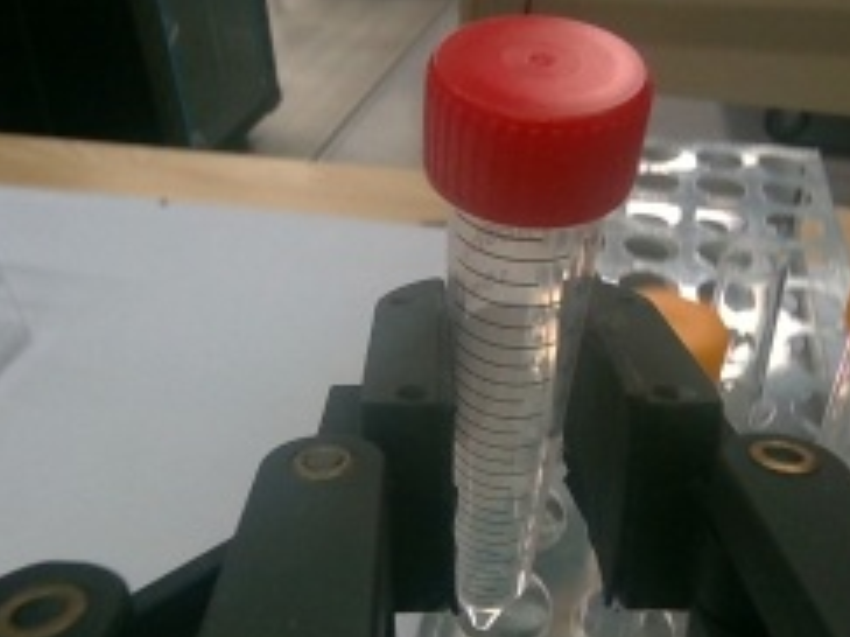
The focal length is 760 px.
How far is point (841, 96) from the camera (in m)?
1.388
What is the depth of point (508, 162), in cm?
6.0
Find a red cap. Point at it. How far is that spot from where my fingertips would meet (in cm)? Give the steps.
Where the fingertips would meet: at (514, 397), depth ~ 11.2 cm
Red cap: at (550, 117), depth ~ 5.7 cm
Forward = object depth - fingertip depth = 5.7 - 11.2 = -5.5 cm
Right of the fingertips ~ -0.2 cm
Down from the fingertips ~ -2.4 cm
Straight-line distance = sqrt(forward**2 + right**2 + down**2) = sqrt((-5.5)**2 + (-0.2)**2 + (-2.4)**2) = 6.0 cm
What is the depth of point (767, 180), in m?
0.286
